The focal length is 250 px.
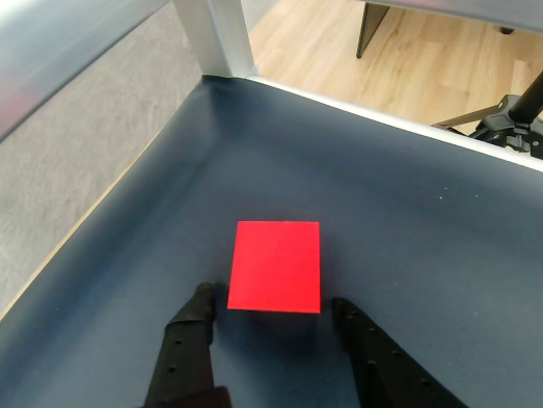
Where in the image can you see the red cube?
(275,266)

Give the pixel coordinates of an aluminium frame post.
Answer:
(217, 22)

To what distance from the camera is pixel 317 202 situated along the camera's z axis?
160 millimetres

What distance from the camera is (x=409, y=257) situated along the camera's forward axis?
141mm

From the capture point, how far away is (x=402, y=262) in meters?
0.141

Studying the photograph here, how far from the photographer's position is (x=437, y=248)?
0.463 feet

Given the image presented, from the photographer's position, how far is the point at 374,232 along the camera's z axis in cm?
14.9

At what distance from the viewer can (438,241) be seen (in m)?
0.143
